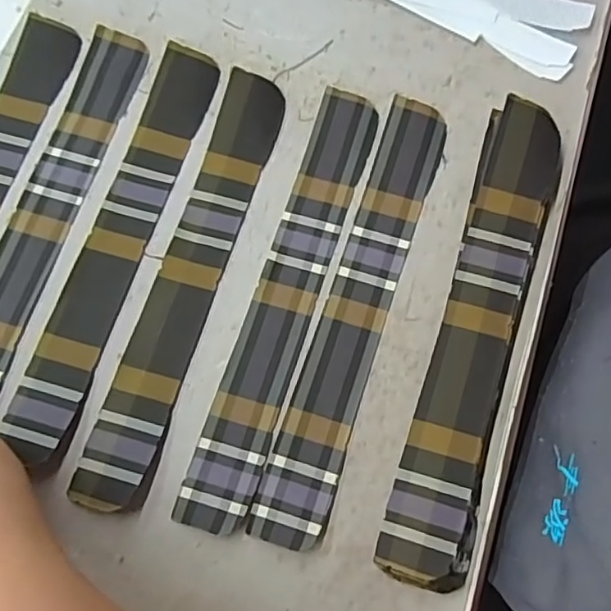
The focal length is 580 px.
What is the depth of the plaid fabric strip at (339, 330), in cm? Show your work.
Edge pixels: (424, 106), (280, 546)
Real span ≈ 25.7 cm
Apparent span = √((424 - 280)² + (546 - 106)²) = 463 px
Distance = focal length · real span / apparent span = 580 · 25.7 / 463 = 32.2 cm
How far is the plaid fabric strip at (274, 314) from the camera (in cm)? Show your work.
Edge pixels: (364, 99), (203, 529)
Real span ≈ 25.8 cm
Apparent span = √((364 - 203)² + (529 - 99)²) = 459 px
Distance = focal length · real span / apparent span = 580 · 25.8 / 459 = 32.6 cm
